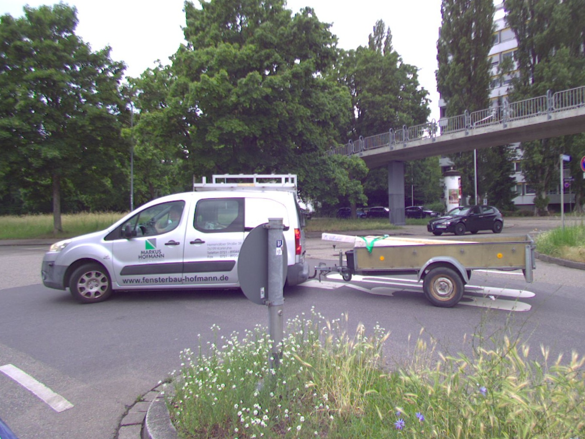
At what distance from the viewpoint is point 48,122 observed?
71.4 ft

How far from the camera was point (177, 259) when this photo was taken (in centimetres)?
682

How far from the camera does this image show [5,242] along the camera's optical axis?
79.8 ft

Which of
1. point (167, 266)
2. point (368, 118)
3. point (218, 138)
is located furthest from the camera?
point (368, 118)

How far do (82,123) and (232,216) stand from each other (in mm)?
18587

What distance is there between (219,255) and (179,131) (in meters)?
17.8

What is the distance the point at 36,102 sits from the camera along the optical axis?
21372mm

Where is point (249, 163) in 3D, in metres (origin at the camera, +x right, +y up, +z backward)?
(-2.22, 2.83, -22.41)

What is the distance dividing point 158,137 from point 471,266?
19.0m

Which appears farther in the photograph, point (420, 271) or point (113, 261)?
point (113, 261)

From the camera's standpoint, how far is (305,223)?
22.1 feet

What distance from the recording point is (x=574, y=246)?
10.9m

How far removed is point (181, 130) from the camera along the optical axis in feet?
74.2

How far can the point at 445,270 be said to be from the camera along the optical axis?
5836mm

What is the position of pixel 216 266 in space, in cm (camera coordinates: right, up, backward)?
(-116, -71, -677)

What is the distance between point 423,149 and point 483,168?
80.1ft

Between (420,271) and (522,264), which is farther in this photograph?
(420,271)

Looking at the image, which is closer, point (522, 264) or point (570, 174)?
point (522, 264)

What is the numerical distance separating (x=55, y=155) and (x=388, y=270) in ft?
65.5

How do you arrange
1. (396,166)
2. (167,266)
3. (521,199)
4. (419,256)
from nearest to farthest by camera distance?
(419,256) → (167,266) → (396,166) → (521,199)

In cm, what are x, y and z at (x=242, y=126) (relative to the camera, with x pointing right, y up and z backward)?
(-226, 411, -1962)

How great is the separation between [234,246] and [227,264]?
298mm

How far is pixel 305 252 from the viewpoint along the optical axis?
22.0ft
